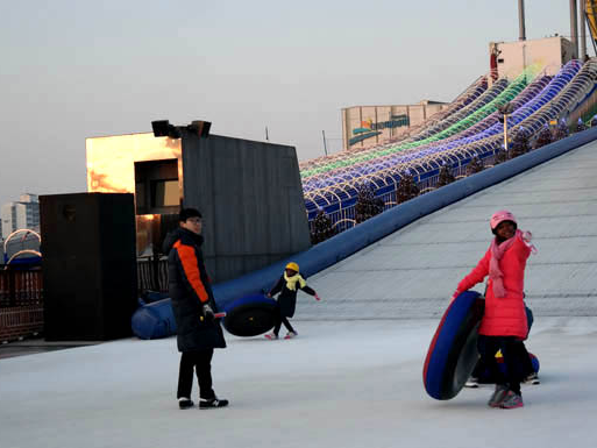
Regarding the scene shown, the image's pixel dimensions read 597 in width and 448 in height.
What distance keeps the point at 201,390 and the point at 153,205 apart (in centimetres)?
986

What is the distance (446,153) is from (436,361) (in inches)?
1473

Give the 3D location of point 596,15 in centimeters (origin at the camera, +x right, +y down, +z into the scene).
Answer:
(1969, -1377, 6417)

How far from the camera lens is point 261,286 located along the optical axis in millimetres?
16138

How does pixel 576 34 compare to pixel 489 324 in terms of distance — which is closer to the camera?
pixel 489 324

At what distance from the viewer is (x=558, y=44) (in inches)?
2707

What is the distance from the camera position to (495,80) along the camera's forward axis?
7188 centimetres

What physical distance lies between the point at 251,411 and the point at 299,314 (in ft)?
26.5

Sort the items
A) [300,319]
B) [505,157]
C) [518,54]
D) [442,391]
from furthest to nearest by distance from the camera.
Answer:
[518,54] → [505,157] → [300,319] → [442,391]

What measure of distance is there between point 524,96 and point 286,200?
47.9m

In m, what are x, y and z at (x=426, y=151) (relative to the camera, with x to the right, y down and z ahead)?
(6.40, -3.61, 48.71)

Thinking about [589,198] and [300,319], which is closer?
[300,319]

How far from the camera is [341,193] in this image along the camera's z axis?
38.6 meters

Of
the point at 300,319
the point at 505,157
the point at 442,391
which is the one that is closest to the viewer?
the point at 442,391

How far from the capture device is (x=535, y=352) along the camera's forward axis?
948 centimetres

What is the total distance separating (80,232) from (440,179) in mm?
26732

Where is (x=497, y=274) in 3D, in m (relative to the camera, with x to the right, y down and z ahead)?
(1.37, 0.35, 6.72)

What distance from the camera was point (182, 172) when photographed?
15667mm

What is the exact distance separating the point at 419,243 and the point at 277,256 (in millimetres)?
2715

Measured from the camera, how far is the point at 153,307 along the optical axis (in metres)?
13.5

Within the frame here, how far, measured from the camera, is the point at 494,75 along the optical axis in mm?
71948

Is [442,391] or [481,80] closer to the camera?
[442,391]

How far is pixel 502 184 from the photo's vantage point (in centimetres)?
2336
